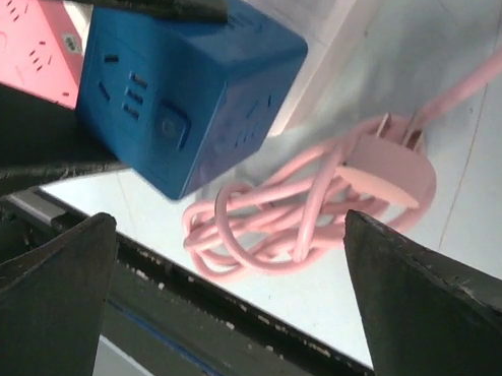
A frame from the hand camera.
Checking alignment with the pink triangular socket seen at <387, 171>: does the arm go left or right?
Answer: right
How far do the arm's fingertips sit from the blue plastic cube socket seen at <187, 82>? I need it in cm. Number only.
Answer: 4.8
